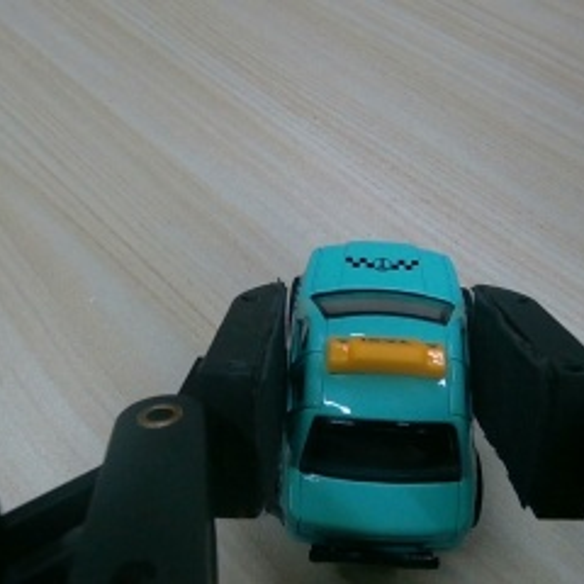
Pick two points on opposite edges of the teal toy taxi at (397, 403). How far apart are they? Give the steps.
Real size ≈ 2.9 cm
Edge pixels: (289, 398), (471, 407)
Size in pixels = √((471 - 289)² + (407 - 398)²) = 182 px
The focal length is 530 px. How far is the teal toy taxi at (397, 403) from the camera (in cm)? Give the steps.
Distance = focal length × real size / size in pixels = 530 × 2.9 / 182 = 8.4 cm
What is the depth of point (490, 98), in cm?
17.1
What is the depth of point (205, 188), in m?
0.154
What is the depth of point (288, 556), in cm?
10.8
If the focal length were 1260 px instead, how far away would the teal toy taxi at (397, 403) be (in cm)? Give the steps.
Distance = focal length × real size / size in pixels = 1260 × 2.9 / 182 = 20.1 cm
